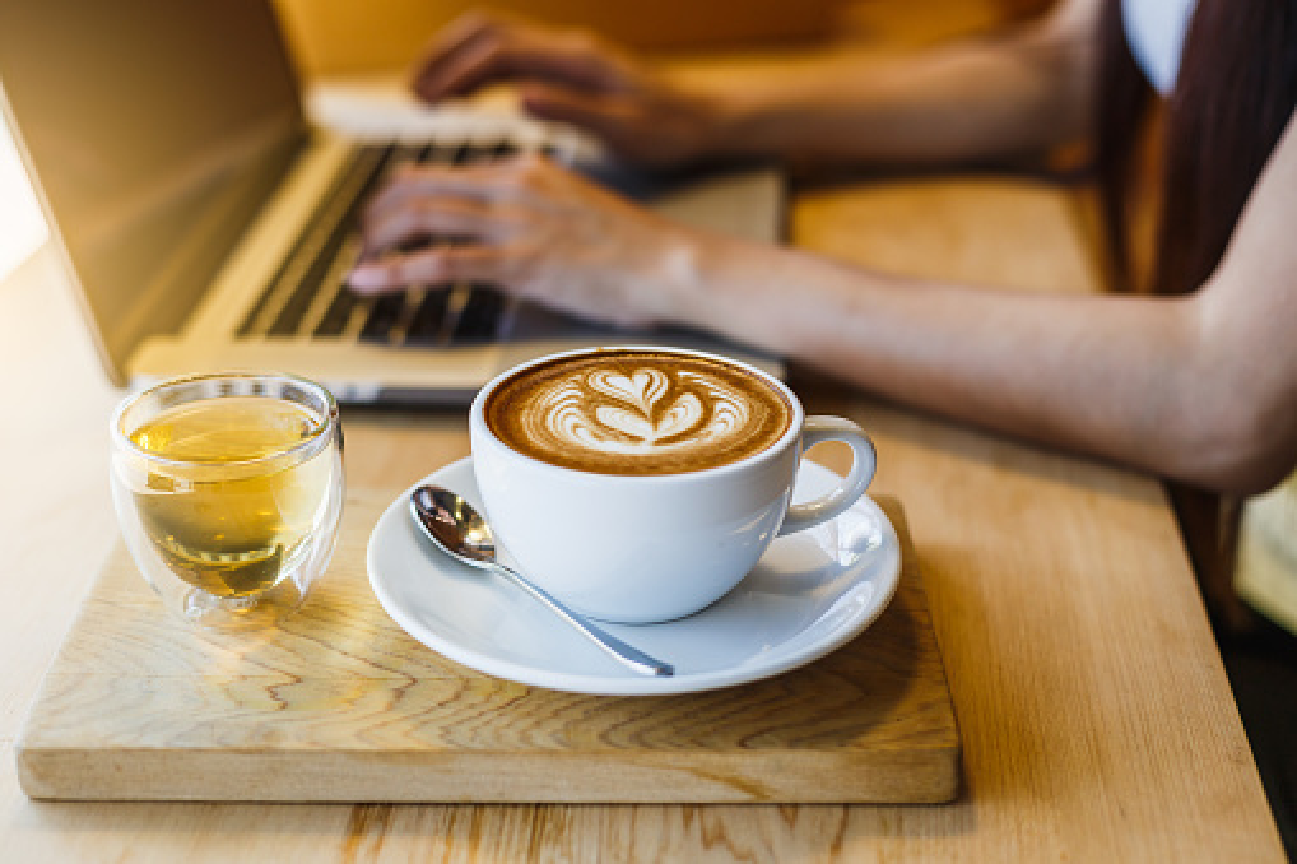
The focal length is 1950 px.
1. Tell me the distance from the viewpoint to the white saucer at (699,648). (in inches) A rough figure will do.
About 22 inches from the camera.
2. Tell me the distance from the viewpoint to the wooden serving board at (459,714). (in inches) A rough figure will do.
About 21 inches from the camera.
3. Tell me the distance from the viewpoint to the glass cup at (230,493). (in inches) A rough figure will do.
About 22 inches from the camera.
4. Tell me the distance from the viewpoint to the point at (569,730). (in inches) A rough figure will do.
About 21 inches from the camera.
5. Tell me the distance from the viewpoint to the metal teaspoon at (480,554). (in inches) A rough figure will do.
About 23 inches from the camera.
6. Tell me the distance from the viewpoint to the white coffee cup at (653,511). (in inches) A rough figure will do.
About 21 inches from the camera.
